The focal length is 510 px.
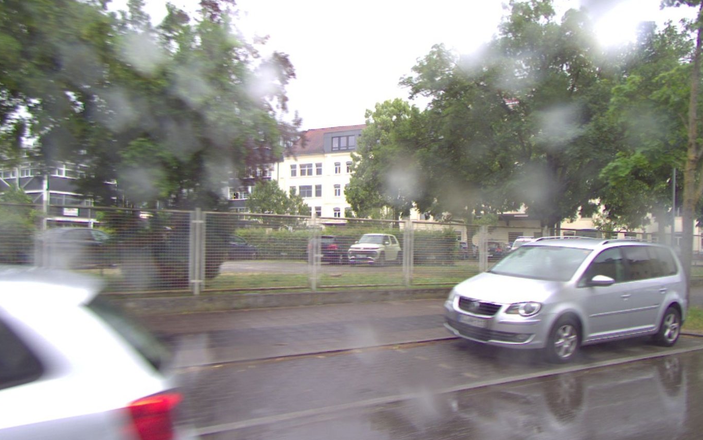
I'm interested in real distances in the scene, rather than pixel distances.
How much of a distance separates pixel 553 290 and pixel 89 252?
7.43 meters

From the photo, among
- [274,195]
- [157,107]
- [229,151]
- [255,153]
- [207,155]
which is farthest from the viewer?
[274,195]

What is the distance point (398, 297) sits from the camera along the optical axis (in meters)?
11.8

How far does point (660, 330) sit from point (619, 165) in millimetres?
4739

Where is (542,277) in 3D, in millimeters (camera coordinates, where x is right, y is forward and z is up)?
(2610, 7097, -758)

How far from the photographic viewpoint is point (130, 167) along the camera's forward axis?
887cm

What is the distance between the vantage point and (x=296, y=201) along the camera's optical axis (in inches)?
2833

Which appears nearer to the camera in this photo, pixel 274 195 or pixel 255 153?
pixel 255 153

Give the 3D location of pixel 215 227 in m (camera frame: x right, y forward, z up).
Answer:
(-3.23, 11.95, -0.17)

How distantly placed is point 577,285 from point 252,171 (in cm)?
813

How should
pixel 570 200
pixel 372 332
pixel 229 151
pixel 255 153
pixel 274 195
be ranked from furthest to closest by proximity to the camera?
pixel 274 195 > pixel 570 200 > pixel 255 153 > pixel 229 151 > pixel 372 332

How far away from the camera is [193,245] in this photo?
1100cm

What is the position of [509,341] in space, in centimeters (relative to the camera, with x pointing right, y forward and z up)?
(206, 671, -152)

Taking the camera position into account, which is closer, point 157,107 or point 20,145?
point 157,107

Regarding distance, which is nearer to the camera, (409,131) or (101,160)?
(101,160)

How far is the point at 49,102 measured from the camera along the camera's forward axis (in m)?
12.4

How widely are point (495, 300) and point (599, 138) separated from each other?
9.75 metres

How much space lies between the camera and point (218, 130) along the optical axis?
373 inches

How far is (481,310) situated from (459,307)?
0.32m

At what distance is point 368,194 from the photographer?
38.9 m

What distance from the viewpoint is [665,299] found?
8.54 meters

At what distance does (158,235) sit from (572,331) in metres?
8.33

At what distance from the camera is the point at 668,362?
27.3ft
